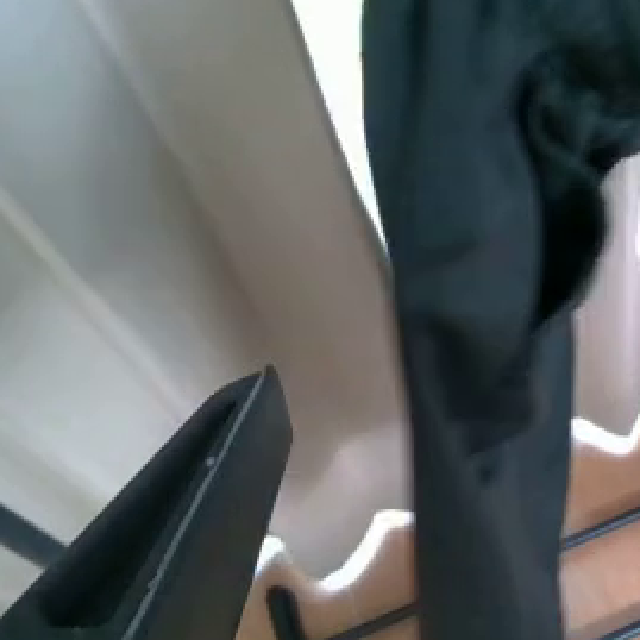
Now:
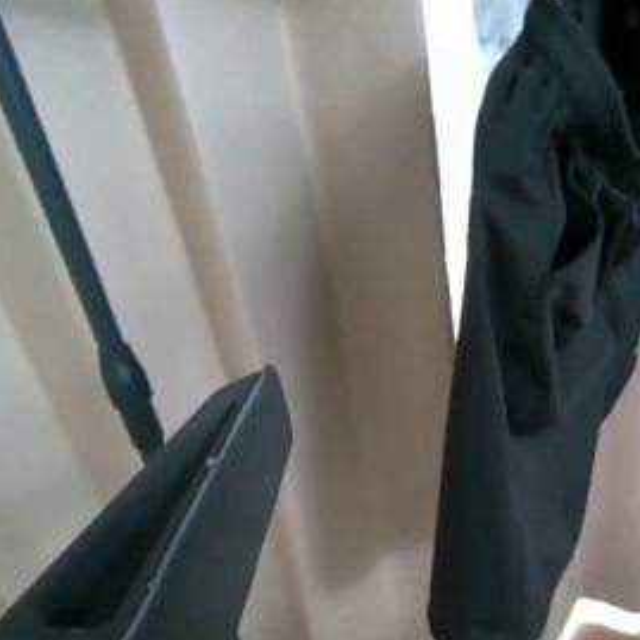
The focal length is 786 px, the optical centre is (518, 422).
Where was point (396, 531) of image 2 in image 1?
[349, 418]
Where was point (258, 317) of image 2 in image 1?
[89, 247]
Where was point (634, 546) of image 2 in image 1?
[622, 384]
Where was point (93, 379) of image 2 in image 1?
out of view
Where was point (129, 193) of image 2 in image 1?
out of view
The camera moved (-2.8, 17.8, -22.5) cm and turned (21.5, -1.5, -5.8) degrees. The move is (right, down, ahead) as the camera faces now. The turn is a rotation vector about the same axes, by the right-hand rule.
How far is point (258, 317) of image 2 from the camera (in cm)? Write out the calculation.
In image 1: (89, 247)
Lens distortion: small
Corrected for the turn = (89, 247) rotated by (-21.5, 1.5, 5.8) degrees = (129, 505)
Disparity in y = 505 - 317 = 188 px
Pixels from centre = 505 - 422 = 83 px
Depth = (focal length * move down - pixels from centre * move ahead) / disparity = (786 * 17.8 - 83 * (-22.5)) / 188 = (13990.8 - (-1867.5)) / 188 = 15858.3 / 188 = 84.4 cm
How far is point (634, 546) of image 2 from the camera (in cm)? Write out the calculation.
In image 1: (622, 384)
Lens distortion: small
Corrected for the turn = (622, 384) rotated by (-21.5, 1.5, 5.8) degrees = (638, 701)
Disparity in y = 701 - 546 = 155 px
Pixels from centre = 701 - 422 = 279 px
Depth = (focal length * move down - pixels from centre * move ahead) / disparity = (786 * 17.8 - 279 * (-22.5)) / 155 = (13990.8 - (-6277.5)) / 155 = 20268.3 / 155 = 130.8 cm
